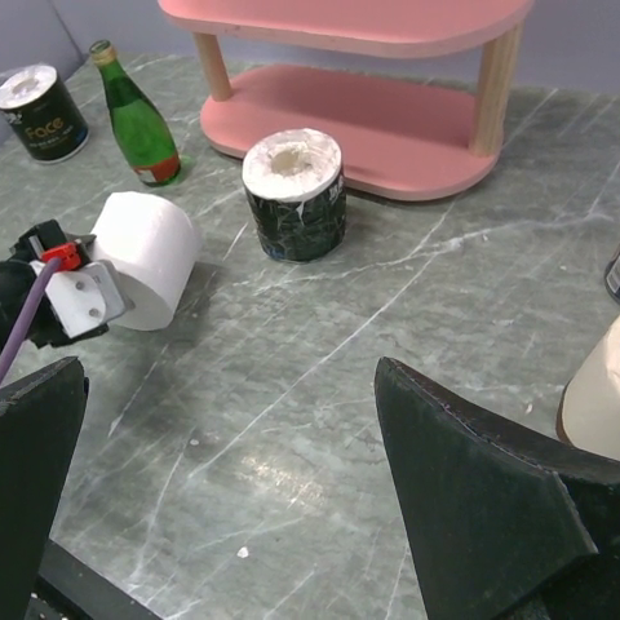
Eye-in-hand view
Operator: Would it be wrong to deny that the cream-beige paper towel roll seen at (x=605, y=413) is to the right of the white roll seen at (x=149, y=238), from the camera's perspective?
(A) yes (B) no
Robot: (A)
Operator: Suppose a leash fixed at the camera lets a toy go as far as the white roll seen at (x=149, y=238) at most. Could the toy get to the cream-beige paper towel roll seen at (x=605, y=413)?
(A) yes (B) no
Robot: (A)
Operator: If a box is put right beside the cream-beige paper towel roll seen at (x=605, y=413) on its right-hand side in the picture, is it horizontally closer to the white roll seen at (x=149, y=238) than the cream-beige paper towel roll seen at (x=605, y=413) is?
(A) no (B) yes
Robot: (A)
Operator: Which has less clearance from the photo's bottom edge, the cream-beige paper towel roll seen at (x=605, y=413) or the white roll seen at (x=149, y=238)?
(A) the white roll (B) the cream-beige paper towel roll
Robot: (B)
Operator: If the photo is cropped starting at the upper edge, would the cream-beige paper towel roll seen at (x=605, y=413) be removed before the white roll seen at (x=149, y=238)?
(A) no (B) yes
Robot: (A)
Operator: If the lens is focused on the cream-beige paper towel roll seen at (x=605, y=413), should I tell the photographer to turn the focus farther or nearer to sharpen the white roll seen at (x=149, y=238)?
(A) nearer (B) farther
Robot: (B)
